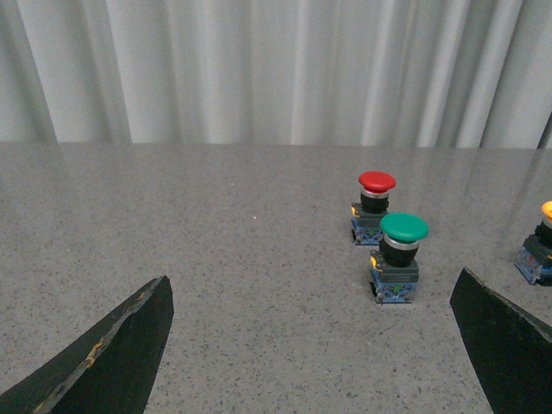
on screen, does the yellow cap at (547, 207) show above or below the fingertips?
above
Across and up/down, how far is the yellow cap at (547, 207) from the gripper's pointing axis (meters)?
right: 0.243 meters; down: 0.085 meters
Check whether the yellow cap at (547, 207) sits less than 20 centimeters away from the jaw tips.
no
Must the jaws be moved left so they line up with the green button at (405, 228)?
no
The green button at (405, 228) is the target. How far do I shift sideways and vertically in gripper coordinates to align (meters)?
right: 0.096 meters; down: 0.080 meters
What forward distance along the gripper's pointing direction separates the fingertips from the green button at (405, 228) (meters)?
about 0.155 meters
